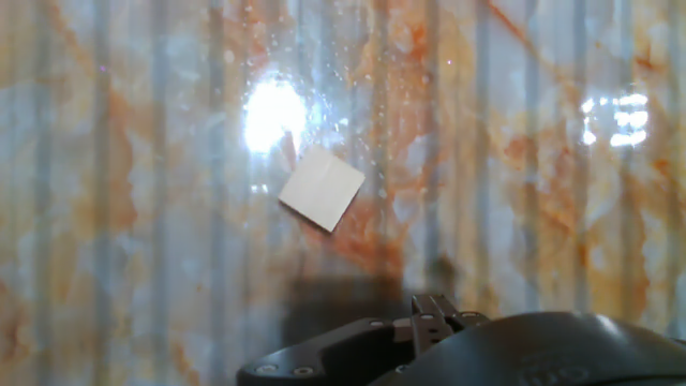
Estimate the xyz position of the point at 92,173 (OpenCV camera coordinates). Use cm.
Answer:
(-20.6, -1.8, 39.0)

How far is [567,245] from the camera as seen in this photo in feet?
1.43

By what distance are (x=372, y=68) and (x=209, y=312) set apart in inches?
9.68

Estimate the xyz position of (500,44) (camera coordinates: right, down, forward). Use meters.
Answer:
(0.132, -0.132, 0.428)

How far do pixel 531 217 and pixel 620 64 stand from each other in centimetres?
16.1

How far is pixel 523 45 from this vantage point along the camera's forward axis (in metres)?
0.43

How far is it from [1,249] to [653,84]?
1.881 ft

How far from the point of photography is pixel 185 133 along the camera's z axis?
0.40 m

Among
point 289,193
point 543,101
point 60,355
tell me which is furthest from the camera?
point 543,101

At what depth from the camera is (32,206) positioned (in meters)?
0.39

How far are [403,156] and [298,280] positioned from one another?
139 mm

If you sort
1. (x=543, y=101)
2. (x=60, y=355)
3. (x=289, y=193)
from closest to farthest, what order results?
(x=289, y=193), (x=60, y=355), (x=543, y=101)

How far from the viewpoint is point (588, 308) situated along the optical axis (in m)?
0.44

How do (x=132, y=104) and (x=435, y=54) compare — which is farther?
(x=435, y=54)

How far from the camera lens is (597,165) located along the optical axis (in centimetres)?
43.8

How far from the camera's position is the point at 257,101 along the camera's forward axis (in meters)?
0.40

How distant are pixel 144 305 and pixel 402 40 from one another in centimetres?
30.8

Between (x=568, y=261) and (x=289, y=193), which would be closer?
(x=289, y=193)

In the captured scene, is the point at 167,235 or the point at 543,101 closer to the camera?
the point at 167,235

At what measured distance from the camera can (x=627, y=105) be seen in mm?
441

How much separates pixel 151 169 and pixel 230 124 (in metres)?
0.07

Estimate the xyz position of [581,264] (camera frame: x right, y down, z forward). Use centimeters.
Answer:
(20.7, 6.2, 43.6)

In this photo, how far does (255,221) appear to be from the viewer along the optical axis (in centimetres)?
40.4
